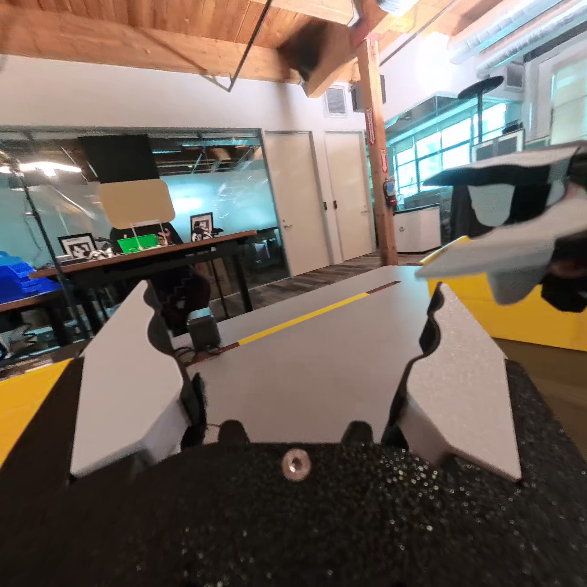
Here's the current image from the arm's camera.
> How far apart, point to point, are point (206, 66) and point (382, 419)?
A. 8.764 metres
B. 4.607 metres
B
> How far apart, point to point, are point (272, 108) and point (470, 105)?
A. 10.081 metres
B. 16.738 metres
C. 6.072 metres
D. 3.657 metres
D
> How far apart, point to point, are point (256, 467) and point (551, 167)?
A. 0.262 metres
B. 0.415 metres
A
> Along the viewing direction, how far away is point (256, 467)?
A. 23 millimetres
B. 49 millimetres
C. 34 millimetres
B
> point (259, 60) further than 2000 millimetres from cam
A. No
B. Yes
B
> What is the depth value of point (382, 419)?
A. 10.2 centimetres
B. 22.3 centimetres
B
